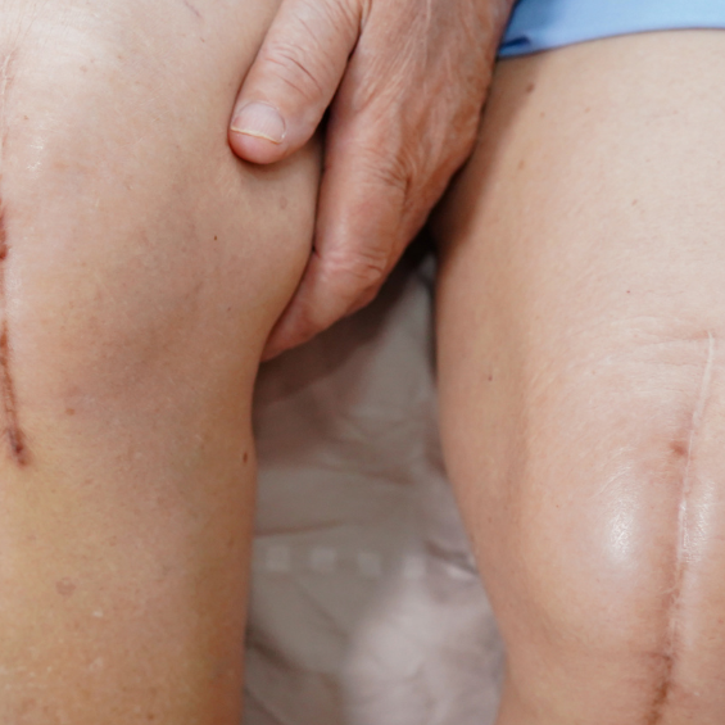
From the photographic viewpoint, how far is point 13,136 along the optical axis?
547 mm

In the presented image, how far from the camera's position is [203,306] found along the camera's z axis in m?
0.59

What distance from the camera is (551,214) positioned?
0.63m

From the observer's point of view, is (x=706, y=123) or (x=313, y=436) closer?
(x=706, y=123)

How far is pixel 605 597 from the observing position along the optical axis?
0.55 m

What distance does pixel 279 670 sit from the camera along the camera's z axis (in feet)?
2.57

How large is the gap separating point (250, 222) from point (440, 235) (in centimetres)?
17

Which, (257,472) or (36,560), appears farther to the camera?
(257,472)

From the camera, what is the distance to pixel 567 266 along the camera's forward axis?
0.61 m

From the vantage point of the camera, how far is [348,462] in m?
0.78

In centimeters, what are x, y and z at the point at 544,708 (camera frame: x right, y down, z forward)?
(8, 16, 60)

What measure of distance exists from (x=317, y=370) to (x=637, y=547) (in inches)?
10.9

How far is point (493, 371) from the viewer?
0.64m

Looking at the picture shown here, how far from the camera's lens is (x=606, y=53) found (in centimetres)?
66

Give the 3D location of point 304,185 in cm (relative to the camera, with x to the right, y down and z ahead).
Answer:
(-3, -9, 63)

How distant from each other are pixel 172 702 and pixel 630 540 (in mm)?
230

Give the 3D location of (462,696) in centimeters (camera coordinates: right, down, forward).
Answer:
(6, 20, 79)

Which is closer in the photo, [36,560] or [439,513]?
[36,560]

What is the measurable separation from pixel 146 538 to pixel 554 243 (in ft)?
0.76

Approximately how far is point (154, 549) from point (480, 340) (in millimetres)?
190

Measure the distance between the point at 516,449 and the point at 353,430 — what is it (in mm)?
185
